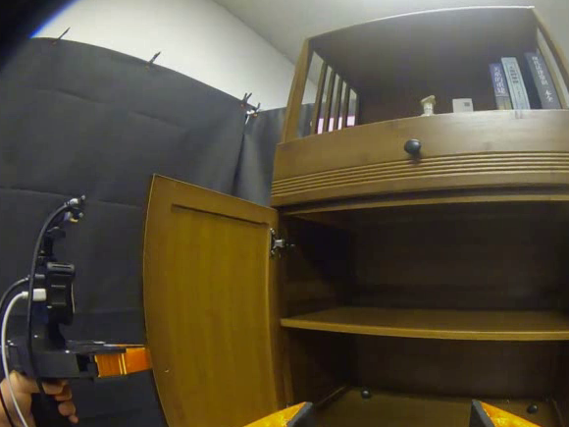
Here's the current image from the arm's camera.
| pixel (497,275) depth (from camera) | 68 centimetres |
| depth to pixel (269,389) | 51 centimetres |
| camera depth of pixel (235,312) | 49 centimetres |
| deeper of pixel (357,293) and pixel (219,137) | pixel (219,137) |
